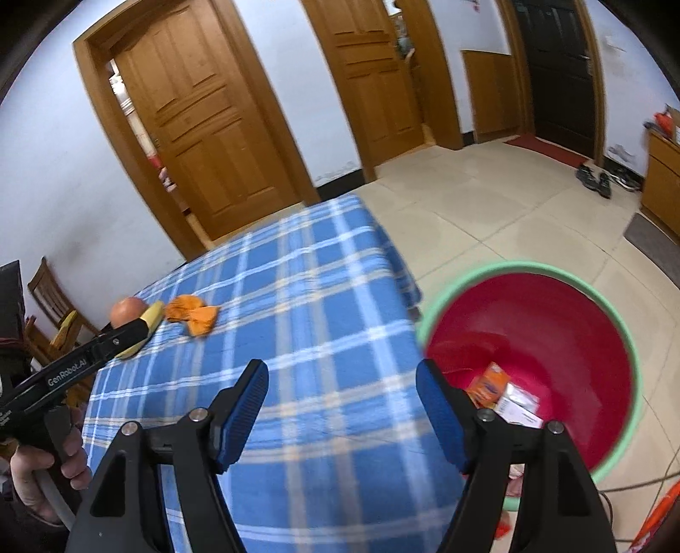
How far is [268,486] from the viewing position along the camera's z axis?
0.151 meters

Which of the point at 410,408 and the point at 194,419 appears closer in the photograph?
the point at 194,419

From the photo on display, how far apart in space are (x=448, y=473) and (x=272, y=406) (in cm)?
14.5

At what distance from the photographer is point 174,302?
0.913 ft

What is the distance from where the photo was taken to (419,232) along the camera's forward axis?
3.883 feet

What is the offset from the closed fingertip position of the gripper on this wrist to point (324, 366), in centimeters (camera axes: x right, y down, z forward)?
(-1.5, 2.2, 8.1)

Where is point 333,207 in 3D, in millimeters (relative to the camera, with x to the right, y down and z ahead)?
(-12, -136, 386)

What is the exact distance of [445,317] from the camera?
24.5 cm

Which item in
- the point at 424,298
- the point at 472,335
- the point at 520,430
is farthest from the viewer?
the point at 424,298

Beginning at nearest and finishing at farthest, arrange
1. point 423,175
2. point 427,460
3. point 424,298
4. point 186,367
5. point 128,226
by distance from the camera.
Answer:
1. point 427,460
2. point 186,367
3. point 424,298
4. point 128,226
5. point 423,175

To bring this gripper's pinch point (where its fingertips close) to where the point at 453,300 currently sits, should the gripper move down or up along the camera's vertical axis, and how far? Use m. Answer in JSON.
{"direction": "up", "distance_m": 0.032}

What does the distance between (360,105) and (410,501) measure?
2.098 metres

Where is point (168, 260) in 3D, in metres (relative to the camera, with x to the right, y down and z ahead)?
(-1.152, -0.233, 1.461)

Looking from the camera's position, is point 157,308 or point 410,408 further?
point 157,308

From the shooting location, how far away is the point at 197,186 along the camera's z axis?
1573 mm

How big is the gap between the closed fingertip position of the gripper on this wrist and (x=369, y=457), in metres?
0.077

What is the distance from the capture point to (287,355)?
0.753 ft

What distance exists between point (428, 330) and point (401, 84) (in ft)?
7.500

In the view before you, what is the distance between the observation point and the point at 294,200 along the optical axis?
1788 millimetres

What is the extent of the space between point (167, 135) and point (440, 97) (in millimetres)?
2072

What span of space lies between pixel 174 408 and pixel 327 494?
19.2cm

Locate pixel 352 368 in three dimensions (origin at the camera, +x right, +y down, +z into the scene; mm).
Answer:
(9, 57, 202)

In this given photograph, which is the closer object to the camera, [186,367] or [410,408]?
[410,408]

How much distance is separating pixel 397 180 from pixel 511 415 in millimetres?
1643

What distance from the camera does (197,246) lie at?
1.598 m

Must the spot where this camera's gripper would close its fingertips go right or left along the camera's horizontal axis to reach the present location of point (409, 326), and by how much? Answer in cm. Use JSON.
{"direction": "right", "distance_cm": 5.6}

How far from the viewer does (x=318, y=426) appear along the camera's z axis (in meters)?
0.177
